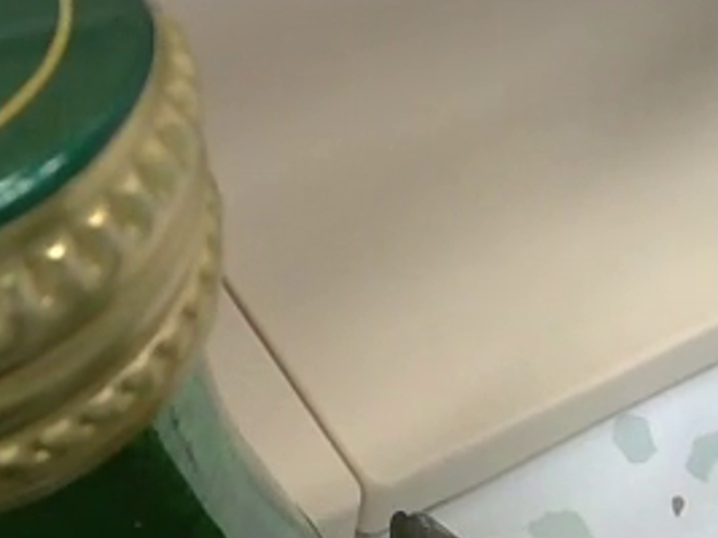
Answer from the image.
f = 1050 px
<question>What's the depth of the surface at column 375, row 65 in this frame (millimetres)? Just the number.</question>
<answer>316</answer>
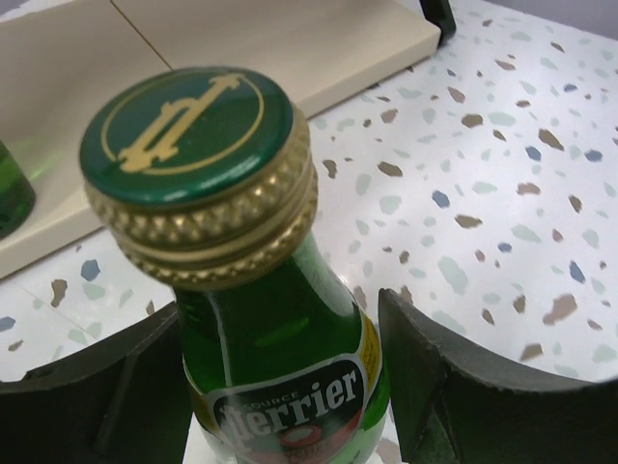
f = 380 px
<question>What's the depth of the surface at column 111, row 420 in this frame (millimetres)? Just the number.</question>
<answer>72</answer>
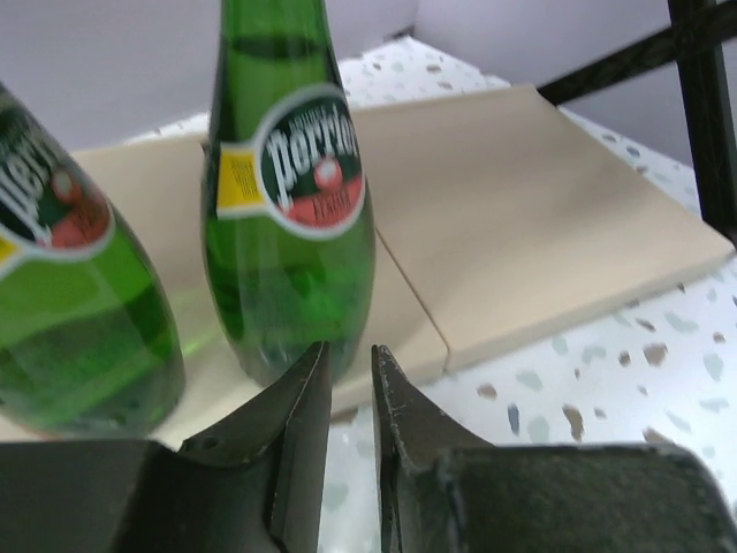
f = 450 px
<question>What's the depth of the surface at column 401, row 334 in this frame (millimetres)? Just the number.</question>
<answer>242</answer>
